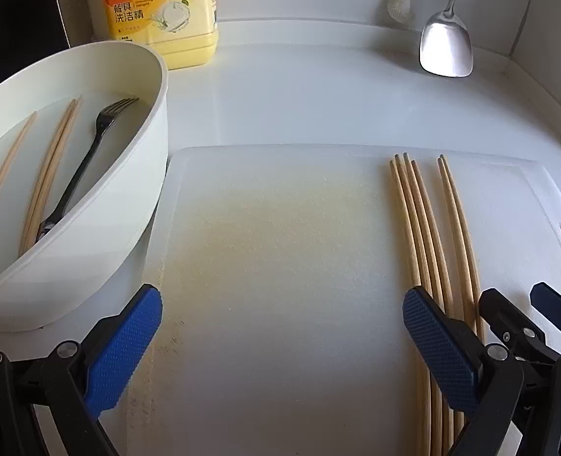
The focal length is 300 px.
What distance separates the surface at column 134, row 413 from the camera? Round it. 5 in
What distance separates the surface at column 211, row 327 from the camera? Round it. 6 in
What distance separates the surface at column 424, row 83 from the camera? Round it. 13 in
